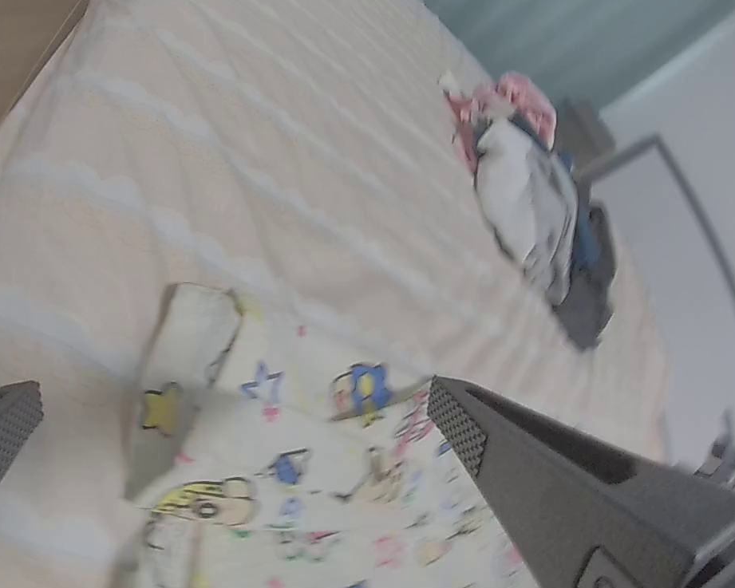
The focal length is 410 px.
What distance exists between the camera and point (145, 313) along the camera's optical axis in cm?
17.3

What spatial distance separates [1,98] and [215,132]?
56.3 centimetres

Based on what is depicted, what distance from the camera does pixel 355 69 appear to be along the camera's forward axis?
463 millimetres

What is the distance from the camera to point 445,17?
1422 millimetres

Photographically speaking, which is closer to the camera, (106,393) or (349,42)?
(106,393)

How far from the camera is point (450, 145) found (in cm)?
60.8

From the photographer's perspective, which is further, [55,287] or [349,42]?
[349,42]

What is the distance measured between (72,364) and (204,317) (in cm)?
6.9

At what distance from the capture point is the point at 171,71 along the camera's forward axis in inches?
9.14

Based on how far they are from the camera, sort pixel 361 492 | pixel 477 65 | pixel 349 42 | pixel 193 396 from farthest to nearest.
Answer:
pixel 477 65 > pixel 349 42 > pixel 361 492 > pixel 193 396

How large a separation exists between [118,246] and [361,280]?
0.18 meters

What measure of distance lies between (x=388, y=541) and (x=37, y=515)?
0.593 feet

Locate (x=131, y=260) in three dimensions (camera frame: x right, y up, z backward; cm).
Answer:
(-11.0, 1.2, -17.5)

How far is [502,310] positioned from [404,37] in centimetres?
53.2

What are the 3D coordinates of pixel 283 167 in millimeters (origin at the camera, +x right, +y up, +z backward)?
(-57, 89, -282)

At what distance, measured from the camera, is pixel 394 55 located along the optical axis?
23.72 inches

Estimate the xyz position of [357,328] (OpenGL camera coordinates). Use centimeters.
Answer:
(-0.6, -2.3, -29.0)

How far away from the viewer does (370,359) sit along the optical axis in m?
0.29

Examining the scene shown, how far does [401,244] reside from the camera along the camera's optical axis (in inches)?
14.72

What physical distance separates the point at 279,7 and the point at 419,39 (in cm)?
50.5

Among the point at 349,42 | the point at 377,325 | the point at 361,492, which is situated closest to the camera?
the point at 361,492

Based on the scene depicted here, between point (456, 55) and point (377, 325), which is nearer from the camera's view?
point (377, 325)

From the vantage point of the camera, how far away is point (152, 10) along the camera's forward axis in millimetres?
242
